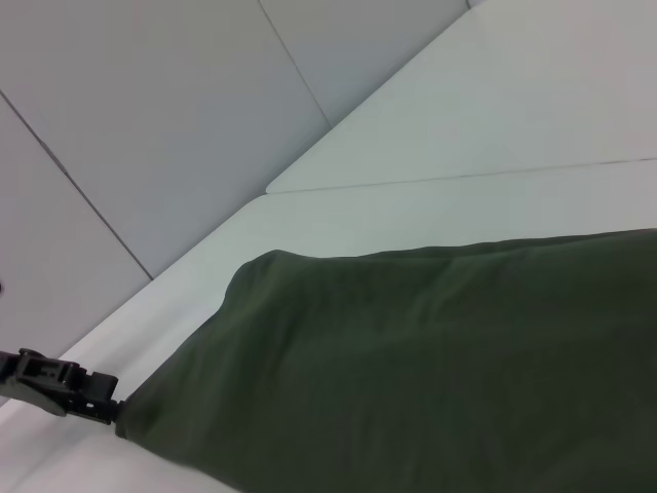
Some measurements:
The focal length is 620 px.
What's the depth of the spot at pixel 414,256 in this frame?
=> Looks like 0.520 m.
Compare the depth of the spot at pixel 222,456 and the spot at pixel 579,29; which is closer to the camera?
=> Closer: the spot at pixel 222,456
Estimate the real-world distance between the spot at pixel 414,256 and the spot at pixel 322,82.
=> Looks like 0.611 m.
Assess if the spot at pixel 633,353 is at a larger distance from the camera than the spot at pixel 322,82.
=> no
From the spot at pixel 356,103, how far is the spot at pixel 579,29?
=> Straight line: 0.414 m.
